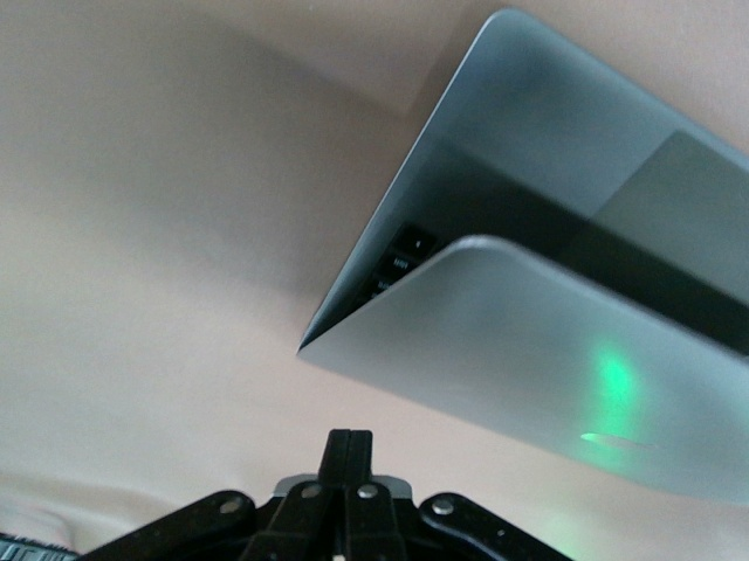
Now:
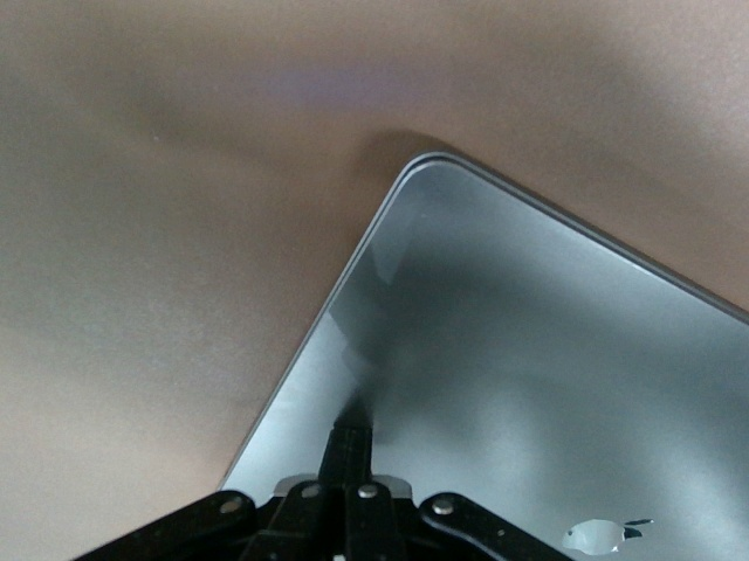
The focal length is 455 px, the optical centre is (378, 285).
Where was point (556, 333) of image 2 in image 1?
[585, 163]
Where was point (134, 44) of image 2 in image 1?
out of view
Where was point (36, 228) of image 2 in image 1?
[213, 82]
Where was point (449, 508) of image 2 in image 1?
on the gripper
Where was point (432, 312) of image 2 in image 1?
[495, 146]
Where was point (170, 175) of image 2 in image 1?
[317, 35]
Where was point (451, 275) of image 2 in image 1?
[511, 112]
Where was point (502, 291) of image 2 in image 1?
[547, 126]
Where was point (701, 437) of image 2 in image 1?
[693, 261]
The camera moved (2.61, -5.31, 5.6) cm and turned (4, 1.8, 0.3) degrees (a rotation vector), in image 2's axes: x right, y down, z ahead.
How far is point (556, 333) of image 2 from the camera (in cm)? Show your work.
Match in image 1: (585, 163)
Lens distortion: small
Corrected for the turn = (585, 163) rotated by (-4, -1.8, -0.3) degrees = (564, 197)
Parallax in y = 197 - 333 = -136 px
Pixels from centre = 197 - 285 = -88 px
Depth = (focal length * move down - pixels from centre * move ahead) / parallax = (455 * (-5.31) - (-88) * 5.6) / (-136) = (-2416.05 - (-492.8)) / (-136) = -1923.25 / (-136) = 14.1 cm
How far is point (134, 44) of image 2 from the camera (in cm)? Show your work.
Match in image 1: out of view, so can't triangulate
Estimated depth ~ 10.0 cm
